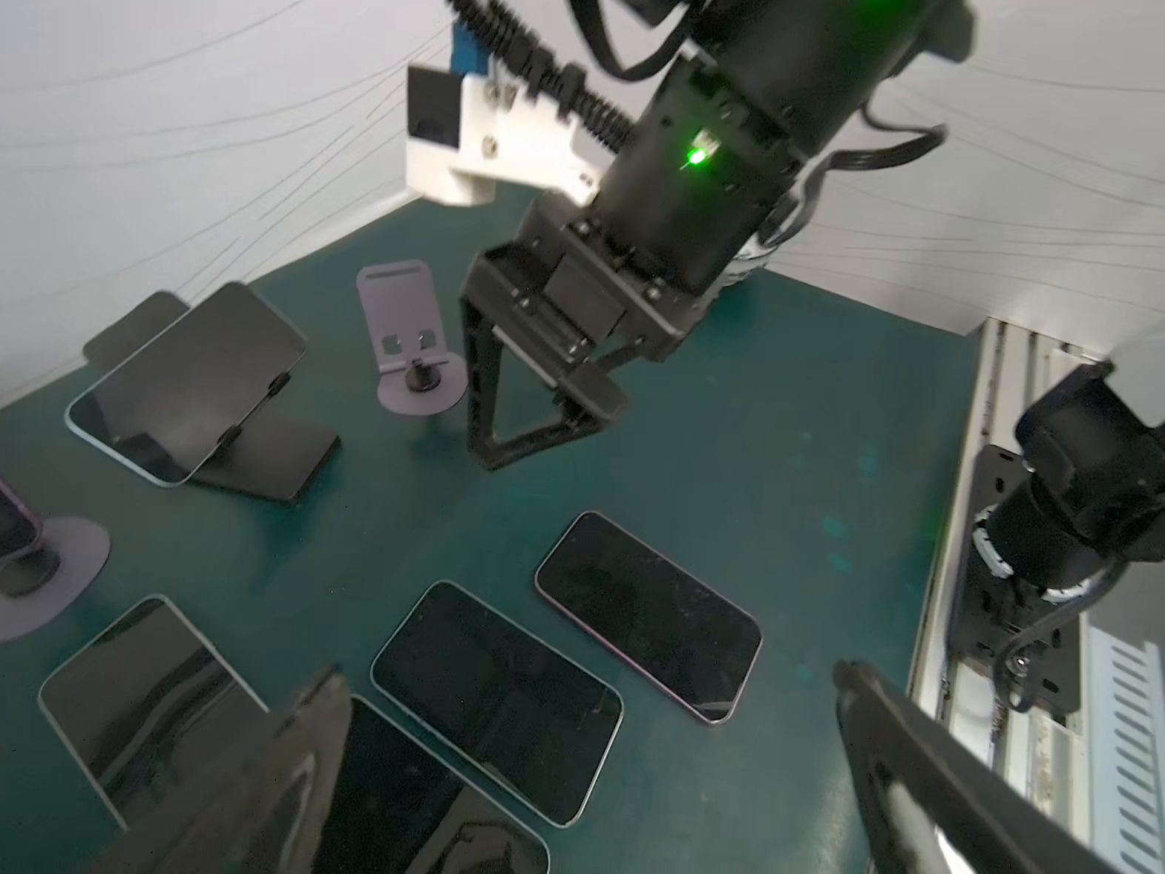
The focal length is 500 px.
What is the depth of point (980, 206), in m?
0.511
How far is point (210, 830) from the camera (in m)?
0.061
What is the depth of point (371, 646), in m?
0.322
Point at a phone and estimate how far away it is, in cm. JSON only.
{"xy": [685, 637], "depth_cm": 32.8}
